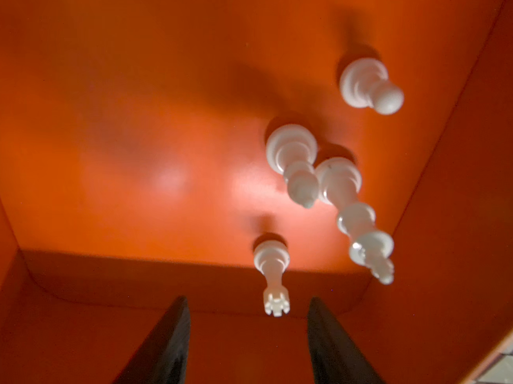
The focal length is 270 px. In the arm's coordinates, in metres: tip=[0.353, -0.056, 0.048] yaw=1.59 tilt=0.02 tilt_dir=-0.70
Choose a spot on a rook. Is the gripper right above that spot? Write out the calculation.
Rook: pixel (271, 273)
Where the gripper would land: (246, 232)
Gap right in the picture ≈ 0.012 m
Gap up in the picture ≈ -0.010 m
Picture right, in the arm's axes = (cos(yaw), sin(yaw)) = (cos(1.59), sin(1.59)) = (-0.019, 1.000)
Picture up, in the arm's axes = (-sin(yaw), cos(yaw)) = (-1.000, -0.019)
Move = gap right · picture right + gap up · picture up = 0.012 · (-0.019, 1.000) + (-0.010) · (-1.000, -0.019) = (0.010, 0.012) m
Target = tip + move = (0.353, -0.056) + (0.010, 0.012) = (0.363, -0.044) m
Length of the move = √(0.010² + 0.012²) = 0.016 m
Lined up (within 0.02 m)? 0.016 < 0.02, so yes
